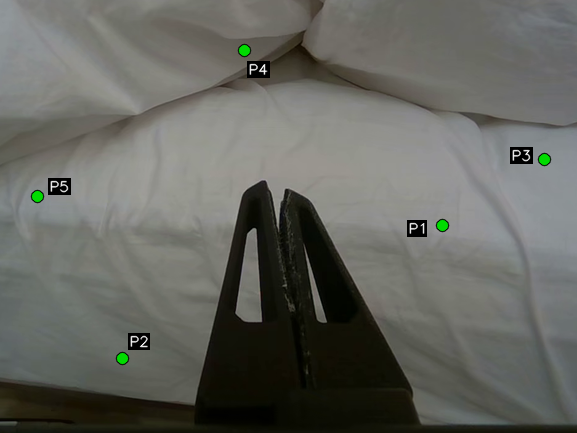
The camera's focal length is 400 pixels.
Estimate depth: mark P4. roughly 0.310 metres
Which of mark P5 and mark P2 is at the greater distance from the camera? mark P2
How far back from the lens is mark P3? roughly 0.318 metres
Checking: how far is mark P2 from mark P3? roughly 0.385 metres
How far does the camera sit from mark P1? roughly 0.282 metres
